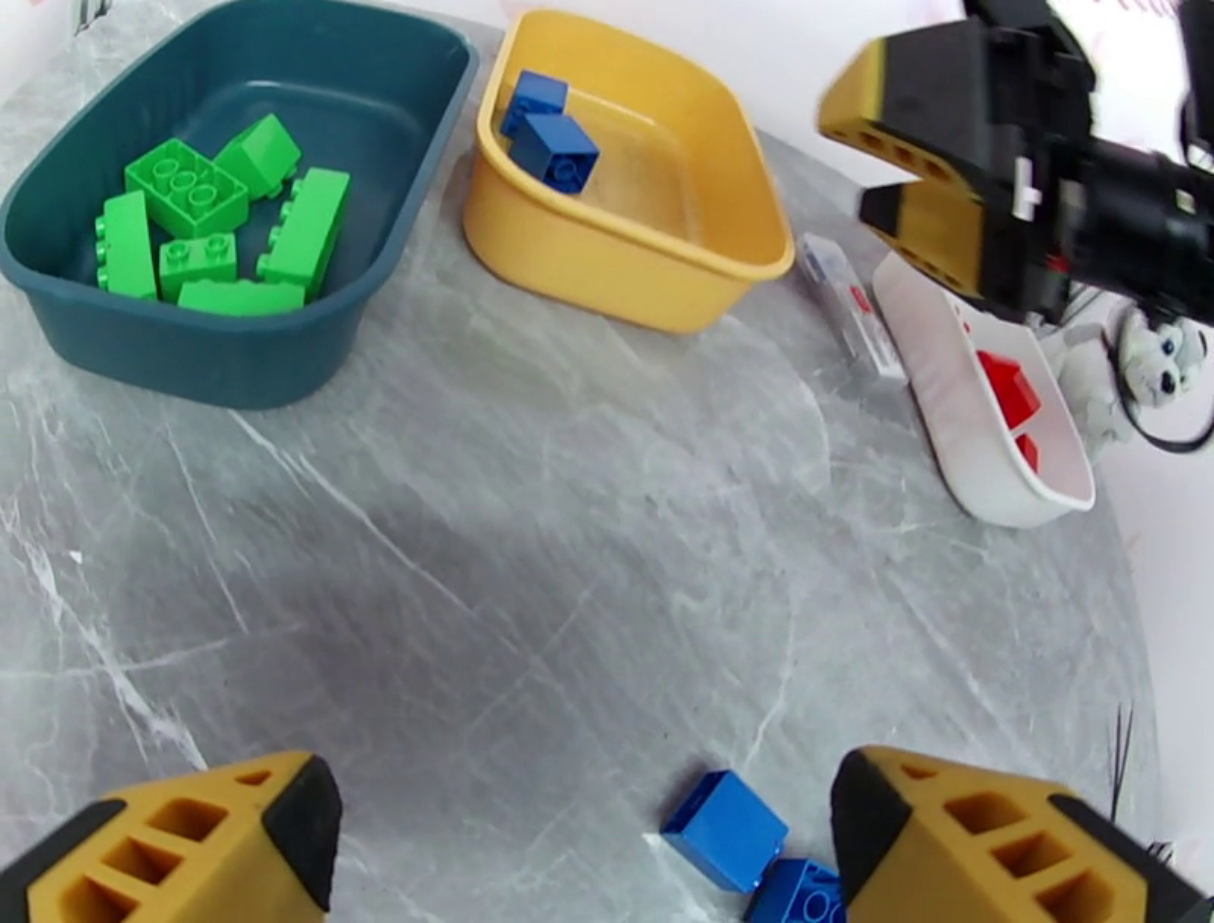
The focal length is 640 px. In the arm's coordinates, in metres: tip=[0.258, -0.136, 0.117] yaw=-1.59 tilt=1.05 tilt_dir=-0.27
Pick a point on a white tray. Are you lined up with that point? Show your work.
White tray: pixel (987, 456)
Spot straight below the gripper: (451, 792)
Error right in the picture ≈ 0.291 m
Error up in the picture ≈ 0.172 m
Picture right, in the arm's axes = (cos(yaw), sin(yaw)) = (cos(-1.59), sin(-1.59)) = (-0.019, -1.000)
Picture up, in the arm's axes = (-sin(yaw), cos(yaw)) = (1.000, -0.019)
Move = error right · picture right + error up · picture up = 0.291 · (-0.019, -1.000) + 0.172 · (1.000, -0.019) = (0.166, -0.294) m
Goal = tip + move = (0.258, -0.136) + (0.166, -0.294) = (0.424, -0.430) m
Length of the move = √(0.166² + (-0.294)²) = 0.338 m
Lined up (within 0.02 m)? 0.338 ≥ 0.02, so no
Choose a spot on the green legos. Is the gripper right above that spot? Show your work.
Green legos: pixel (190, 190)
Spot straight below the gripper: (451, 792)
Error right in the picture ≈ -0.151 m
Error up in the picture ≈ 0.209 m
Picture right, in the arm's axes = (cos(yaw), sin(yaw)) = (cos(-1.59), sin(-1.59)) = (-0.019, -1.000)
Picture up, in the arm's axes = (-sin(yaw), cos(yaw)) = (1.000, -0.019)
Move = error right · picture right + error up · picture up = -0.151 · (-0.019, -1.000) + 0.209 · (1.000, -0.019) = (0.212, 0.147) m
Goal = tip + move = (0.258, -0.136) + (0.212, 0.147) = (0.470, 0.011) m
Length of the move = √(0.212² + 0.147²) = 0.258 m
Lined up (within 0.02 m)? 0.258 ≥ 0.02, so no
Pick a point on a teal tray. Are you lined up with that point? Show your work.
Teal tray: pixel (182, 357)
Spot straight below the gripper: (451, 792)
Error right in the picture ≈ -0.108 m
Error up in the picture ≈ 0.110 m
Picture right, in the arm's axes = (cos(yaw), sin(yaw)) = (cos(-1.59), sin(-1.59)) = (-0.019, -1.000)
Picture up, in the arm's axes = (-sin(yaw), cos(yaw)) = (1.000, -0.019)
Move = error right · picture right + error up · picture up = -0.108 · (-0.019, -1.000) + 0.110 · (1.000, -0.019) = (0.112, 0.106) m
Goal = tip + move = (0.258, -0.136) + (0.112, 0.106) = (0.370, -0.030) m
Length of the move = √(0.112² + 0.106²) = 0.154 m
Lined up (within 0.02 m)? 0.154 ≥ 0.02, so no
